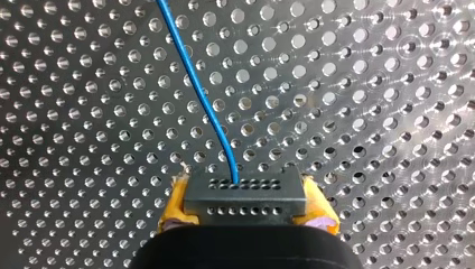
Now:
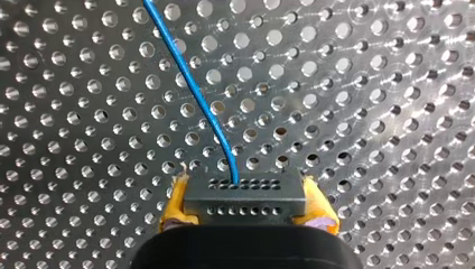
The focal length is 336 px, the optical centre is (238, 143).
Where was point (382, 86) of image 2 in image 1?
[396, 86]
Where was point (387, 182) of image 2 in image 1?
[398, 174]
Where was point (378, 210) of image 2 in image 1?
[390, 201]
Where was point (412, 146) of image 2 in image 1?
[423, 141]
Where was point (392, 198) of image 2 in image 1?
[404, 191]
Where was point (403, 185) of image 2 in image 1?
[414, 178]
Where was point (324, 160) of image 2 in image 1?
[339, 153]
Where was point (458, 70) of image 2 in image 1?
[466, 71]
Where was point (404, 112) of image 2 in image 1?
[416, 110]
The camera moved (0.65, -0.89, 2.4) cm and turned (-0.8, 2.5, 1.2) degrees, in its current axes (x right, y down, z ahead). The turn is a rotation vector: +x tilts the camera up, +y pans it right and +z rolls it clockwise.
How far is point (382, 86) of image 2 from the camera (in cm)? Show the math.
Same point in image 1: (396, 86)
Lens distortion: small
Corrected for the turn = (396, 86) rotated by (0.8, -2.5, -1.2) degrees = (378, 79)
Shift in y = 79 - 86 = -7 px, too small to triangulate
Depth ≈ 20.6 cm
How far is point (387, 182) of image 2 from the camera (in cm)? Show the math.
Same point in image 1: (398, 174)
Lens distortion: small
Corrected for the turn = (398, 174) rotated by (0.8, -2.5, -1.2) degrees = (381, 166)
Shift in y = 166 - 182 = -16 px
Pixels from centre = 166 - 143 = 23 px
Depth = (focal length * move down - pixels from centre * move ahead) / shift = (336 * (-0.89) - 23 * 2.4) / (-16) = (-299.04 - 55.2) / (-16) = -354.24 / (-16) = 22.1 cm
